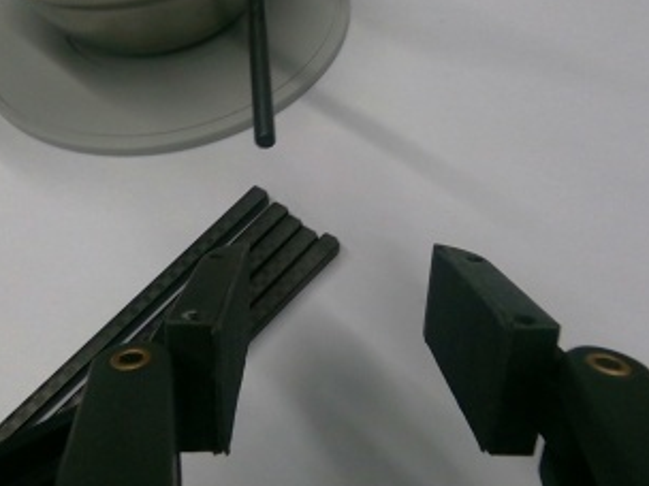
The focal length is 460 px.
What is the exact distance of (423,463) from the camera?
0.117 meters

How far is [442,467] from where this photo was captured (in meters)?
0.117

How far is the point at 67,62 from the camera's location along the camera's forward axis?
0.178m

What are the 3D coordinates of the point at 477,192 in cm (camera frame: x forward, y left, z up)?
(15.7, -5.0, 1.7)

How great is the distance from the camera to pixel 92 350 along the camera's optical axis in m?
0.124

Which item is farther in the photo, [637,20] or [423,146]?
[637,20]

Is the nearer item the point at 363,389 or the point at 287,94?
the point at 363,389

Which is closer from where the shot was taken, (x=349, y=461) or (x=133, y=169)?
(x=349, y=461)

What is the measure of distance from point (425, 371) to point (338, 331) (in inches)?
1.03

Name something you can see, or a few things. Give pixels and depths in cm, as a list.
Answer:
- black sticks (270, 263): 13.8 cm

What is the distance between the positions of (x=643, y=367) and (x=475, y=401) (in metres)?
0.024

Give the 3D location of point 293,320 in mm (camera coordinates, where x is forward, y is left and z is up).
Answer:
(134, 9, -23)

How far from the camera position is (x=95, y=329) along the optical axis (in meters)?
0.131

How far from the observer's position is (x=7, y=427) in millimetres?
113

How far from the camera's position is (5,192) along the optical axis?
0.504ft

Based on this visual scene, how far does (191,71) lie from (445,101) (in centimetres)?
9.7

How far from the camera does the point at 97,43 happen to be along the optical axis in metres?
0.170

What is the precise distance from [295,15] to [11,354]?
0.535ft
